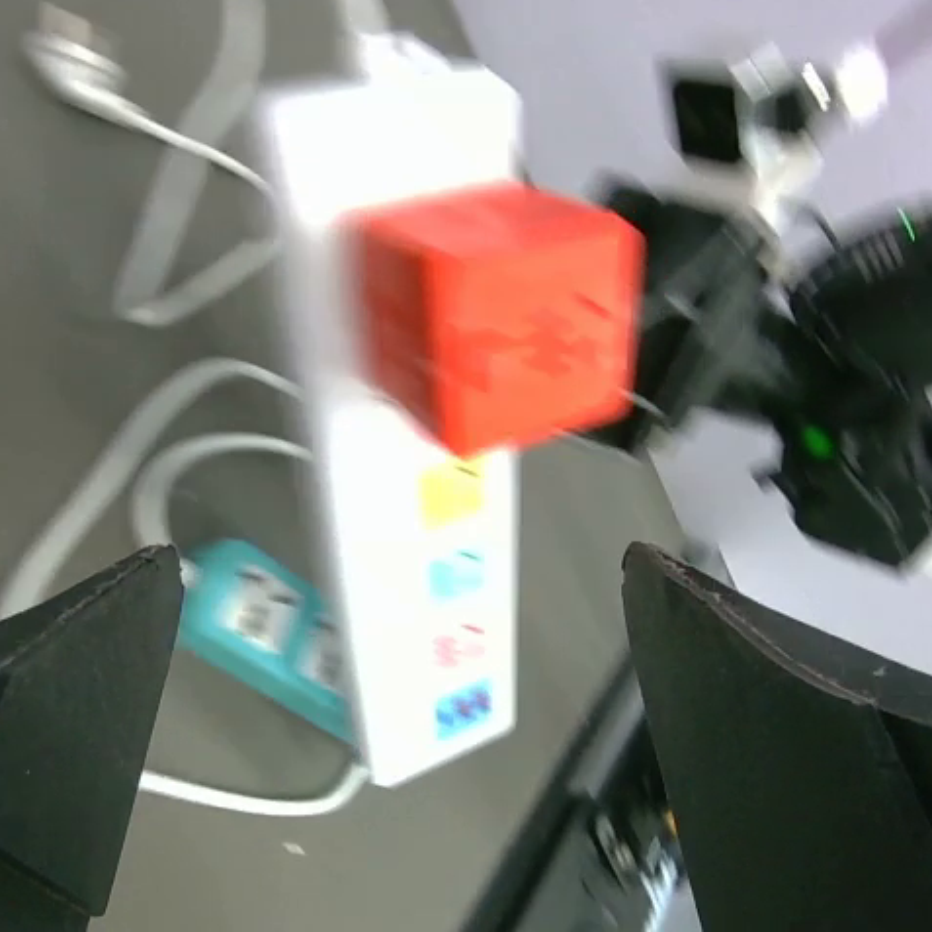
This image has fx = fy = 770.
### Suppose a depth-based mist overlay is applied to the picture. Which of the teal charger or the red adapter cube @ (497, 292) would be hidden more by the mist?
The teal charger.

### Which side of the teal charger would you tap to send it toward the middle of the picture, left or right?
Left.

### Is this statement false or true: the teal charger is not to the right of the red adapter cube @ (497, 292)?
True.

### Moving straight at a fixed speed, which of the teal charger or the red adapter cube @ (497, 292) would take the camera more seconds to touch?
The teal charger.

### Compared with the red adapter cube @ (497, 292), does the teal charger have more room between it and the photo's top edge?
Yes.

